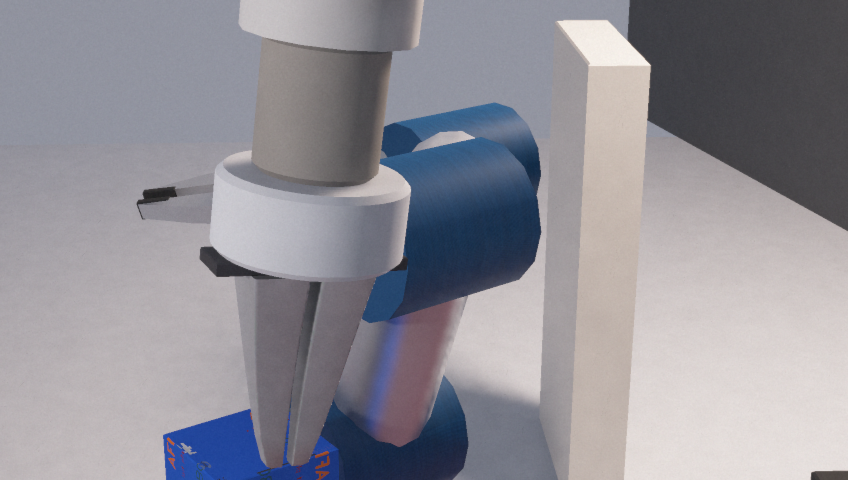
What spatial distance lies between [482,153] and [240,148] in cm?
442.8

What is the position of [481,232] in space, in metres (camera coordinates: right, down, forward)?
(0.035, -0.005, 0.823)

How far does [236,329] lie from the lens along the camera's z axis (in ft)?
11.88

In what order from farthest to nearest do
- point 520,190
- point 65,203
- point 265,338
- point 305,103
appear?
point 65,203 > point 520,190 > point 265,338 > point 305,103

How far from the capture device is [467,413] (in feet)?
10.43

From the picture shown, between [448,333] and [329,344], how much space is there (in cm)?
29.9

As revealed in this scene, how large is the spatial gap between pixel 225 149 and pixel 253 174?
4.71 metres

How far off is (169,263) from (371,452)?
324.1 cm

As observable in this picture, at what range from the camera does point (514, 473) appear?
2.92m

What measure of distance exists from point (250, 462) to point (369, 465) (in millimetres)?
159

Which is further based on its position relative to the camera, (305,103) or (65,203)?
(65,203)

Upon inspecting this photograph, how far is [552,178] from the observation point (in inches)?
114.13

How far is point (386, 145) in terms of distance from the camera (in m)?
1.09

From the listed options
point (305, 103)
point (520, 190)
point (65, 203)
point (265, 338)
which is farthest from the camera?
point (65, 203)

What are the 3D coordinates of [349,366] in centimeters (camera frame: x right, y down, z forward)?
(-4.9, 8.3, 89.4)

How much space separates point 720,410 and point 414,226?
8.336ft

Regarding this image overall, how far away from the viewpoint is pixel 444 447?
95.0cm

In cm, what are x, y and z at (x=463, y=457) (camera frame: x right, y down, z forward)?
(2.8, 15.5, 96.7)

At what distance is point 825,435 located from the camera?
10.132ft

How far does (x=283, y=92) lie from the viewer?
0.53 m

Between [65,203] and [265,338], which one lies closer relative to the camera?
[265,338]

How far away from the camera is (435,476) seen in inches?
37.69

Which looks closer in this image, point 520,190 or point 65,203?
point 520,190
